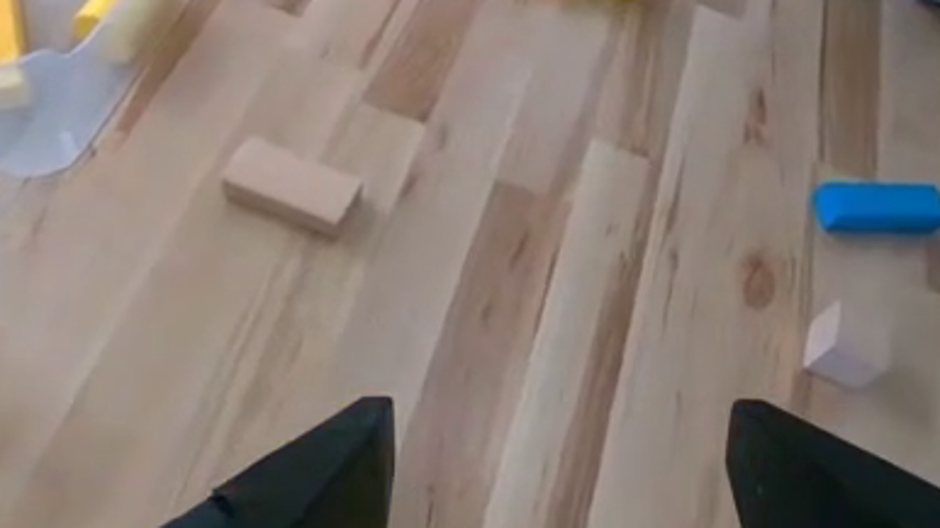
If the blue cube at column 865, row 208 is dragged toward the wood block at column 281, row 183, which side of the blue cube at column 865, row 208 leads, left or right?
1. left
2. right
1
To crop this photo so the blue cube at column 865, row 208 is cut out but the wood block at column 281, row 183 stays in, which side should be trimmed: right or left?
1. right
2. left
1
